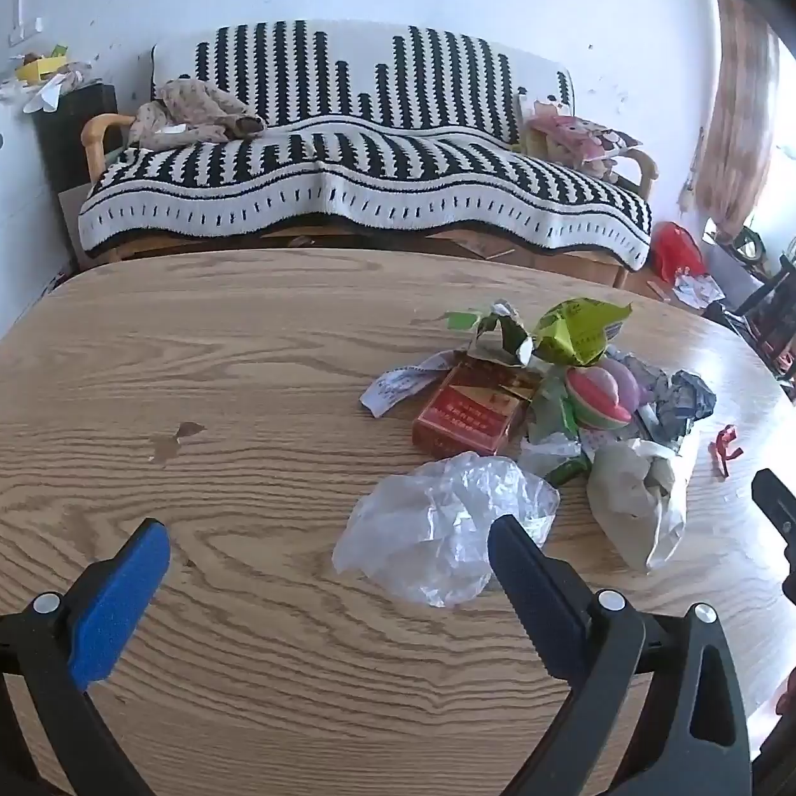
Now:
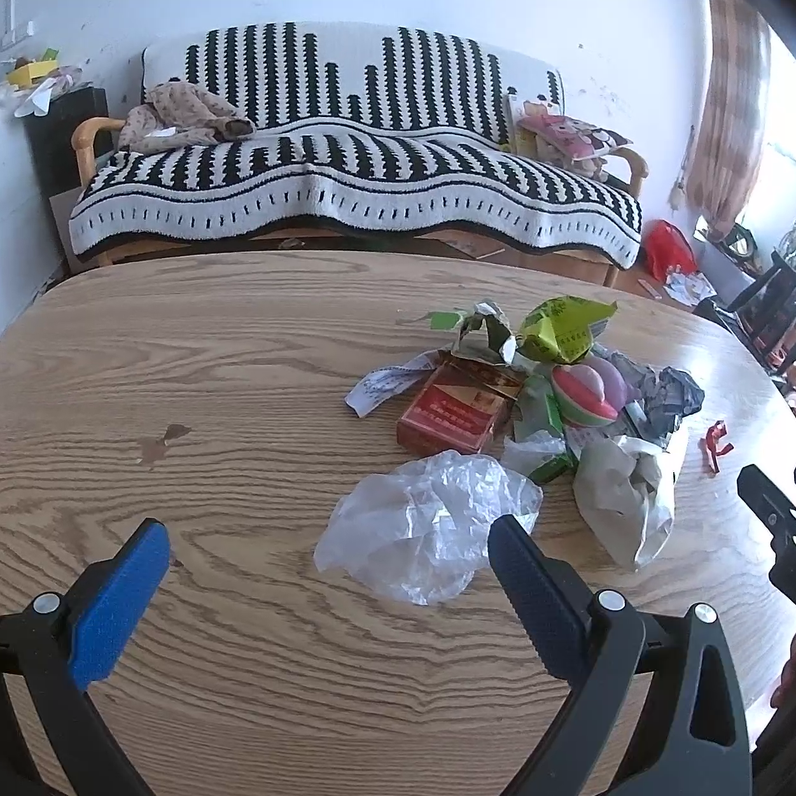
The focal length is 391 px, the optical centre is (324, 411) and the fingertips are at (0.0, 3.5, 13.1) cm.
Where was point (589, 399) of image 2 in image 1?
[603, 402]
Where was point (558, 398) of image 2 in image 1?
[572, 400]
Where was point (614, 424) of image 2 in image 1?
[628, 427]
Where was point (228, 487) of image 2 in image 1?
[242, 486]
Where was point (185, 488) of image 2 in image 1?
[198, 487]
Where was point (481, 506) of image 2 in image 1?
[500, 508]
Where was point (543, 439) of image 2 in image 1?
[559, 441]
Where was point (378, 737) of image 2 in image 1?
[391, 739]
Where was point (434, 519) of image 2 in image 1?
[455, 521]
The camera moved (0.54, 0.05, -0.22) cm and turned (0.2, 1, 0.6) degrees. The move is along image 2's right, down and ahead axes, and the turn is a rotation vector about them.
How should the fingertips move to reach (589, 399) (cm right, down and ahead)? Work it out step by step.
Match in image 1: (603, 402)
Lens distortion: too large to triangulate
Depth: about 22.4 cm
Right of the camera: about 18.2 cm
Down from the camera: about -0.8 cm
From the fingertips = (right, down, depth) - fingertips = (18.2, -0.8, 22.4) - (0.0, 3.5, 13.1) = (18.2, -4.3, 9.3) cm
Between the fingers? no
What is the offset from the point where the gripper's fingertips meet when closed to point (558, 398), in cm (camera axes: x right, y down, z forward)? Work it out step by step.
Match in image 1: (572, 400)
Lens distortion: too large to triangulate
Depth: about 24.1 cm
Right of the camera: about 16.5 cm
Down from the camera: about -0.9 cm
From the fingertips = (right, down, depth) - fingertips = (16.5, -0.9, 24.1) - (0.0, 3.5, 13.1) = (16.5, -4.4, 11.0) cm
Between the fingers? no
